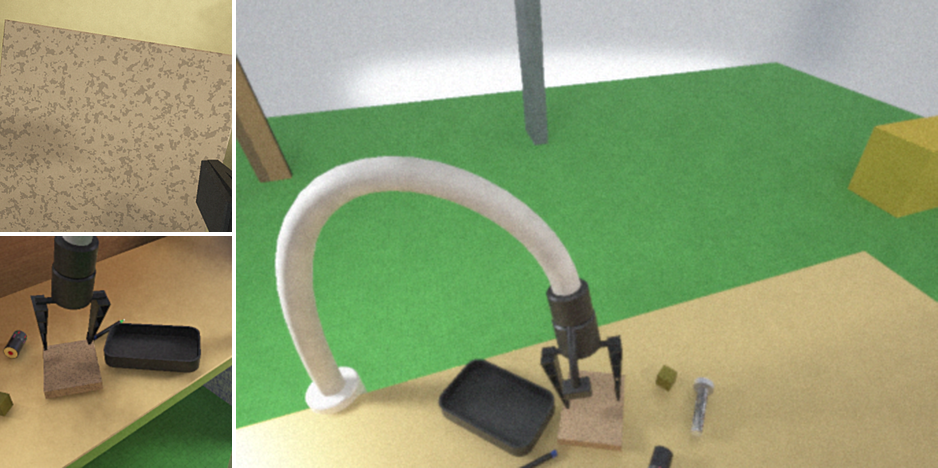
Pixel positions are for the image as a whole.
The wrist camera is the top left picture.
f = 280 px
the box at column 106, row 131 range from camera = 5.1 inches
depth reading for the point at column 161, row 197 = 5.1 inches
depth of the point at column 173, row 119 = 4.9 inches
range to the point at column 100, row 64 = 4.9 inches
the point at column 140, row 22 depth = 5.5 inches
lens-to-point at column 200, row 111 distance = 4.8 inches
